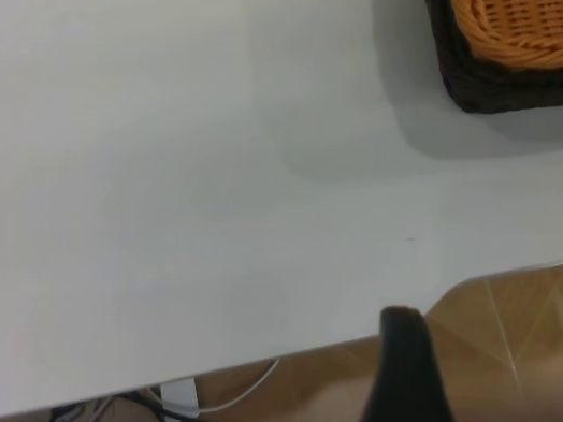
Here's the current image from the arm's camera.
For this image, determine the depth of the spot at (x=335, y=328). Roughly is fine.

roughly 45 centimeters

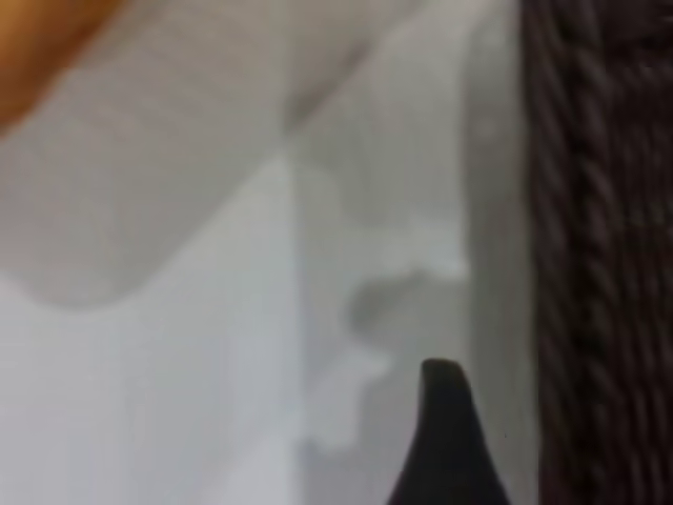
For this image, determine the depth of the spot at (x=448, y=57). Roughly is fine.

roughly 25 centimeters

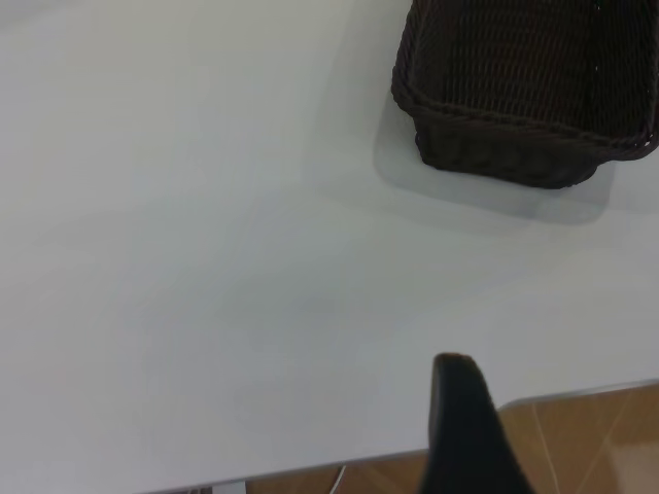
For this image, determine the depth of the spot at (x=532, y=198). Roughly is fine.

roughly 55 centimeters

